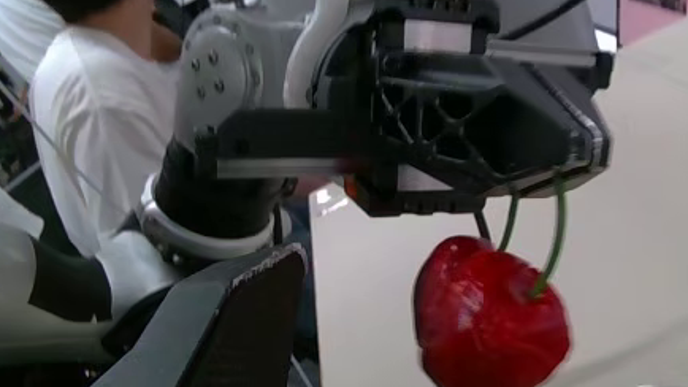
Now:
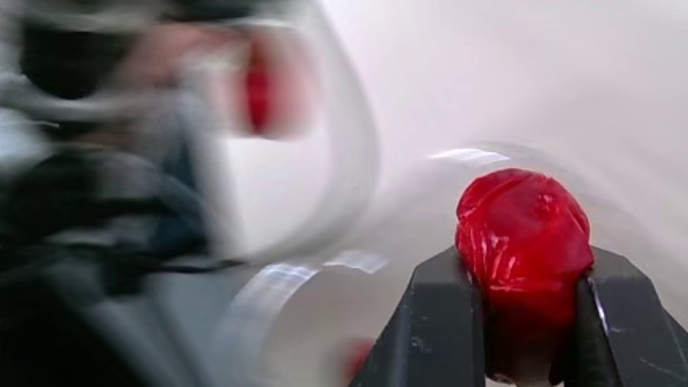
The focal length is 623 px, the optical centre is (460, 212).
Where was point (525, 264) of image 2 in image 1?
moved
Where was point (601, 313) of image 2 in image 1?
on the gripper
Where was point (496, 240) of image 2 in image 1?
moved
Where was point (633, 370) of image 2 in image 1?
on the gripper
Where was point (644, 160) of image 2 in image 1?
out of view
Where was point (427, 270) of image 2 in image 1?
on the gripper
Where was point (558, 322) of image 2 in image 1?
on the gripper
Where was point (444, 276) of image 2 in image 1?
on the gripper
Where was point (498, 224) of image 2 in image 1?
moved
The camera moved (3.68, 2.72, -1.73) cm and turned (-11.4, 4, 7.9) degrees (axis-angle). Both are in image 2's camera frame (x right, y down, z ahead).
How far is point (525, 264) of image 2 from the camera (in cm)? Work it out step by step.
Same point in image 1: it moved, so can't triangulate
Depth: about 7.7 cm
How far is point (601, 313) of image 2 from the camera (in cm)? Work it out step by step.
Same point in image 1: it moves with the camera, so can't triangulate
Depth: about 7.1 cm
